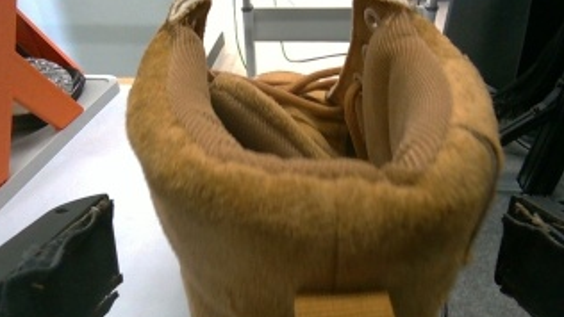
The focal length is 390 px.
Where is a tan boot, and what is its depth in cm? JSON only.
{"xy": [320, 235], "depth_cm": 6.0}
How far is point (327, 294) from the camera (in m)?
0.065
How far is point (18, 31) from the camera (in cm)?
40.9
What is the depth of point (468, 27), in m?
1.604
